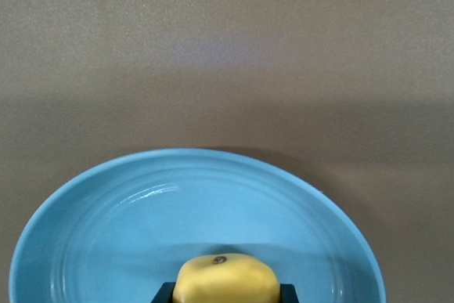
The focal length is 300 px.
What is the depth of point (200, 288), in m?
0.14
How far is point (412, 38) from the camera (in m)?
0.13
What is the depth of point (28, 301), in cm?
16.2
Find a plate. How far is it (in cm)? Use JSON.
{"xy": [115, 234], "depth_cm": 16.5}
